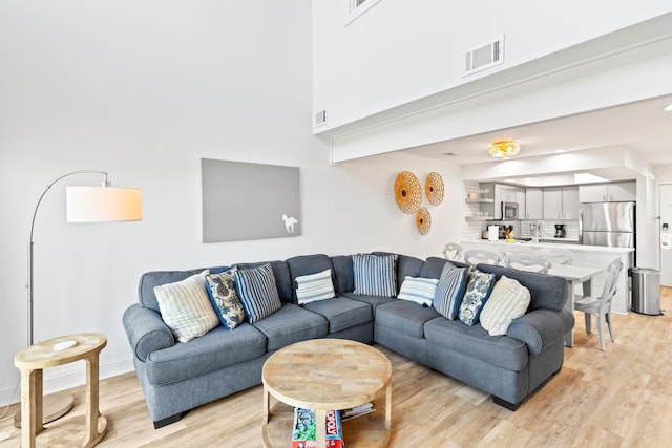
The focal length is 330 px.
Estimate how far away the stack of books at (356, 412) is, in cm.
217.8
